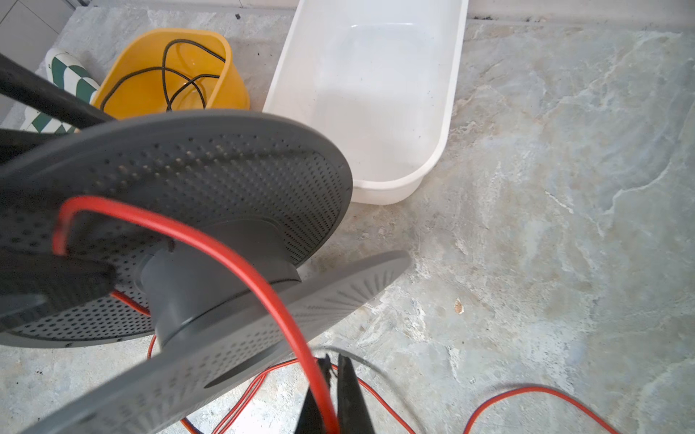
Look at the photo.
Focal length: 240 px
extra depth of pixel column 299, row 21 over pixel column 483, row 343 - 47 millimetres
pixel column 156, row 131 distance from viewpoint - 67 millimetres
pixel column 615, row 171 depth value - 216 millimetres
